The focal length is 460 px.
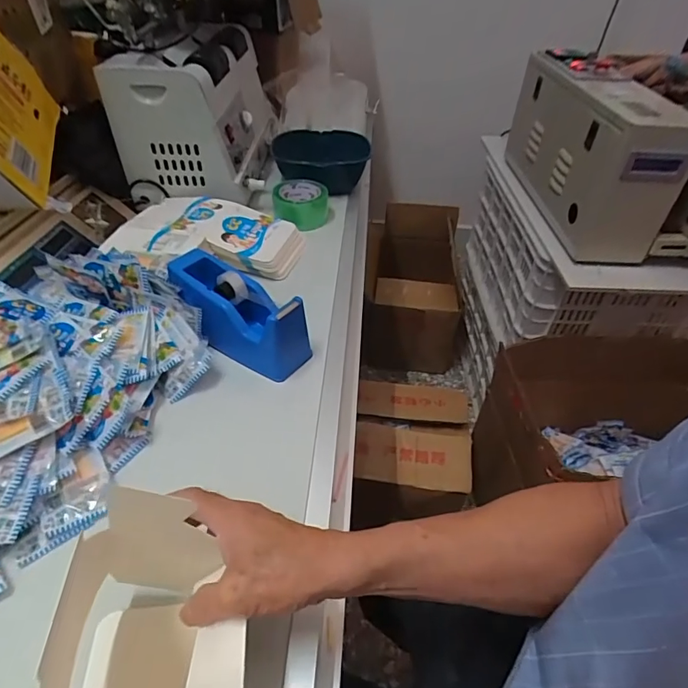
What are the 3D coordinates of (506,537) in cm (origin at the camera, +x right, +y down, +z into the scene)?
(11.7, 13.9, 33.2)

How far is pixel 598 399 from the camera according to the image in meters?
1.19

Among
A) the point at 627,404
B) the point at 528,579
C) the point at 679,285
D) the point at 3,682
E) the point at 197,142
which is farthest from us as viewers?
the point at 627,404

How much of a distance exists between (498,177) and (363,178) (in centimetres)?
57.1

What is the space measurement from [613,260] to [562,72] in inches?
20.28

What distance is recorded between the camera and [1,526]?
40.7 centimetres

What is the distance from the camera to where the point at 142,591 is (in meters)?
0.39

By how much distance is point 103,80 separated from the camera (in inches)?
29.30

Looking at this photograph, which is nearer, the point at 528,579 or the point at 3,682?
the point at 528,579

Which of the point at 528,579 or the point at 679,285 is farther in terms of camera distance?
the point at 679,285

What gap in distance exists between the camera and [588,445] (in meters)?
1.17

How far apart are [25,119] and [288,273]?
1.362 feet

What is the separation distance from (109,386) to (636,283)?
93.8 cm

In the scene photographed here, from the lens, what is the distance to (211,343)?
0.62m

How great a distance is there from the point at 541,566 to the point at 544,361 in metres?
0.87

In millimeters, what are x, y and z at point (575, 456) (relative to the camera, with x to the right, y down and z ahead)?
(570, 278, 1137)

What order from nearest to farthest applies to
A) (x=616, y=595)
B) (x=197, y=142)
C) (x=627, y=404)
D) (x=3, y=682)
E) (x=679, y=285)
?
(x=616, y=595), (x=3, y=682), (x=197, y=142), (x=679, y=285), (x=627, y=404)

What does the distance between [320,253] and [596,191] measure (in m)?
0.49

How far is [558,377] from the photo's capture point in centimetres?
114.6

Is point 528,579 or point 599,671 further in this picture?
point 528,579

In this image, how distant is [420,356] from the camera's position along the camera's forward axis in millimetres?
1535

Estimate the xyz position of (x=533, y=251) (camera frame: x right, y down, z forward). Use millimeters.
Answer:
(415, -201, 1008)

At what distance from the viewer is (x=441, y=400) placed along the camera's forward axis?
107.7cm
